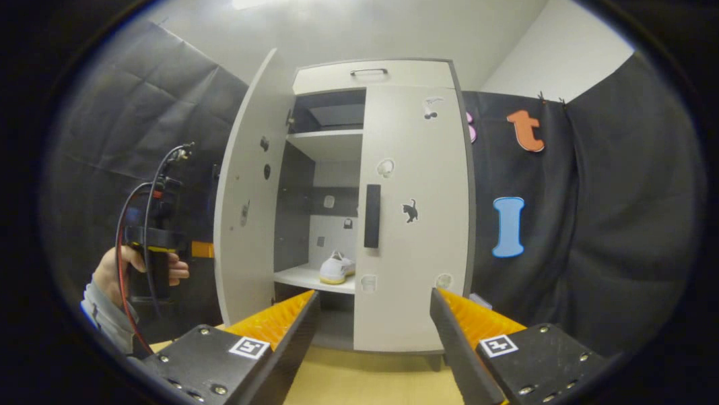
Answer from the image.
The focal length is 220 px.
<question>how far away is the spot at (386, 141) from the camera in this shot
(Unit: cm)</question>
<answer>48 cm or so.</answer>
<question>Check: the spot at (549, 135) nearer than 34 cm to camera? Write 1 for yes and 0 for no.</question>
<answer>0</answer>
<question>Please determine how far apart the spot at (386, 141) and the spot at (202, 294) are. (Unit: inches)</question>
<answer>roughly 39 in</answer>
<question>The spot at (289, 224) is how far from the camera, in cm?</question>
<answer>Maybe 65 cm.</answer>
